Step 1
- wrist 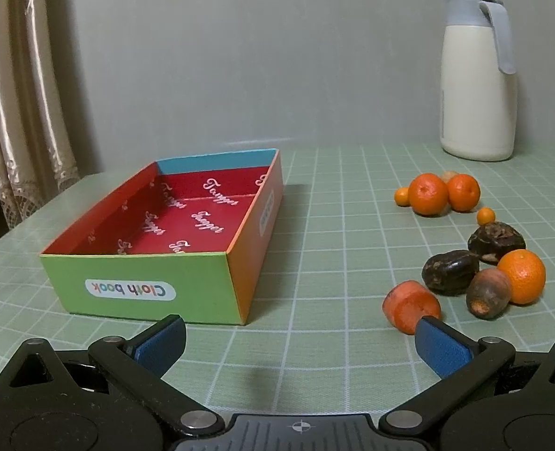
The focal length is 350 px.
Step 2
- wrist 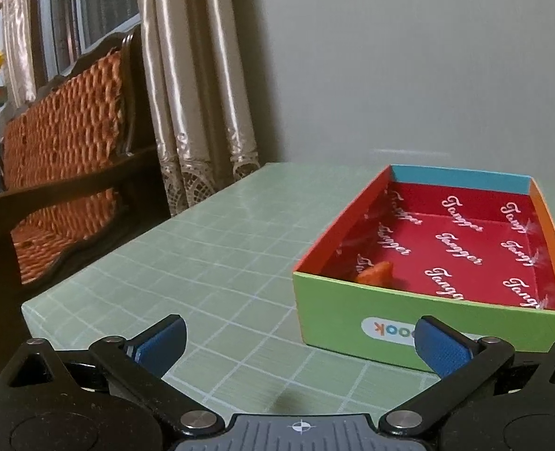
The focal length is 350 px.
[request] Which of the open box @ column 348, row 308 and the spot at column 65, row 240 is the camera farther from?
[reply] The spot at column 65, row 240
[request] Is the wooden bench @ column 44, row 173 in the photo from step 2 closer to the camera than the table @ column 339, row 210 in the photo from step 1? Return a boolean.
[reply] False
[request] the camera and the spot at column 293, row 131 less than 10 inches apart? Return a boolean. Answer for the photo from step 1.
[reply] False
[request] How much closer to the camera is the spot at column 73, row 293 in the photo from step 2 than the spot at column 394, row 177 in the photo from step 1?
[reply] 4.7 inches
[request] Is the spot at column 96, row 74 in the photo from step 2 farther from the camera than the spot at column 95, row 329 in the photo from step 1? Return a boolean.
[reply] True
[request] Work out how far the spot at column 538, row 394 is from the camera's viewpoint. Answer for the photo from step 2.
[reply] Around 2.2 inches
